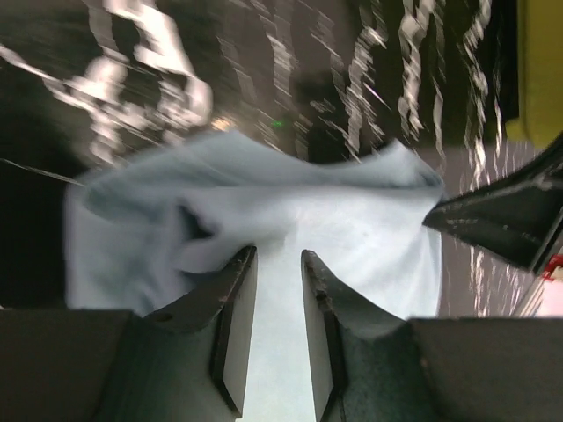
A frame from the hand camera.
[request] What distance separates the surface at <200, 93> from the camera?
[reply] Approx. 16 centimetres.
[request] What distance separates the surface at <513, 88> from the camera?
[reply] Approx. 40 centimetres.
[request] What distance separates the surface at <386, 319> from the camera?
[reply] Approx. 8 centimetres.
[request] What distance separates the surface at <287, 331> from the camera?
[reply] Approx. 19 centimetres.
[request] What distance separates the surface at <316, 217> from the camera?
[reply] Approx. 19 centimetres.
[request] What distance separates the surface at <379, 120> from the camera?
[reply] Approx. 25 centimetres.
